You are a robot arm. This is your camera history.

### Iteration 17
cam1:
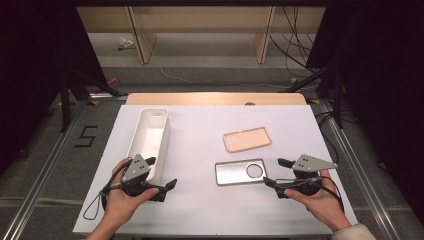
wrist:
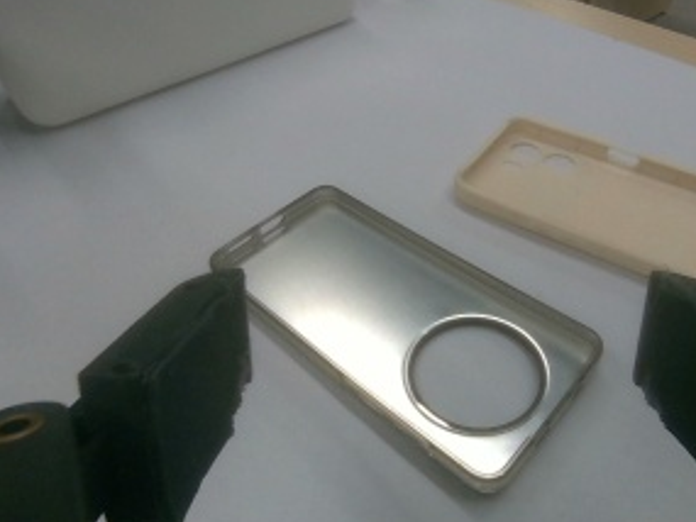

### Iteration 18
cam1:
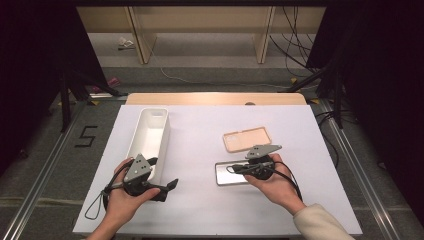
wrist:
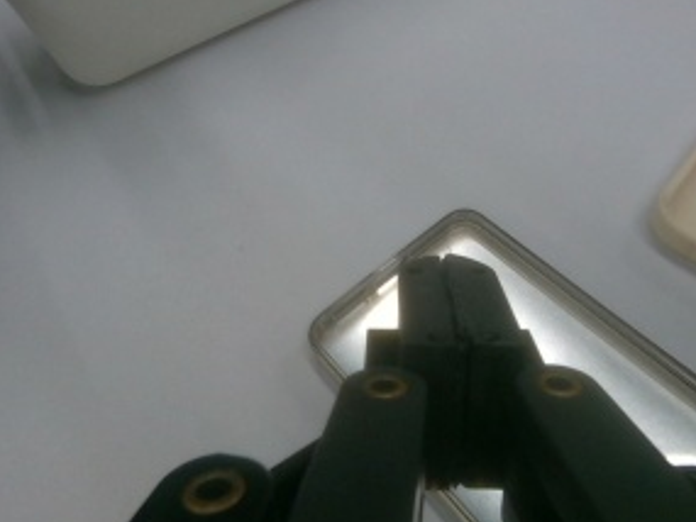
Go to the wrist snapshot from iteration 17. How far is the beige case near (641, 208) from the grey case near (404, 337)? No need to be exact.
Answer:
About 6 in apart.
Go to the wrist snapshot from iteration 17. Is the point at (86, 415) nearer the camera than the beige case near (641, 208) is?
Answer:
yes
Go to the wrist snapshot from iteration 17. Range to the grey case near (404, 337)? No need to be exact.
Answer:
The camera is 9 in from the grey case near (404, 337).
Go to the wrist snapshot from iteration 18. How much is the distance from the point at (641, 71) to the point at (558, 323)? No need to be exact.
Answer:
Roughly 5 in.
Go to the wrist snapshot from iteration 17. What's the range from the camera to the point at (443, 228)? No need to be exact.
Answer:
10 in.
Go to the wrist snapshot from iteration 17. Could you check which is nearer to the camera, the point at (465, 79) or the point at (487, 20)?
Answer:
The point at (465, 79).
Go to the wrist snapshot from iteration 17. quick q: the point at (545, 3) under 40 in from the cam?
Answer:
yes
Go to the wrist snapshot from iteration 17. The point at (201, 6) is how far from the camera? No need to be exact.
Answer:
About 14 in.
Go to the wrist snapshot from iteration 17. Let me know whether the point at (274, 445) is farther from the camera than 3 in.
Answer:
yes
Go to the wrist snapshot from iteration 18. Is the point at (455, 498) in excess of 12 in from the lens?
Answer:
no
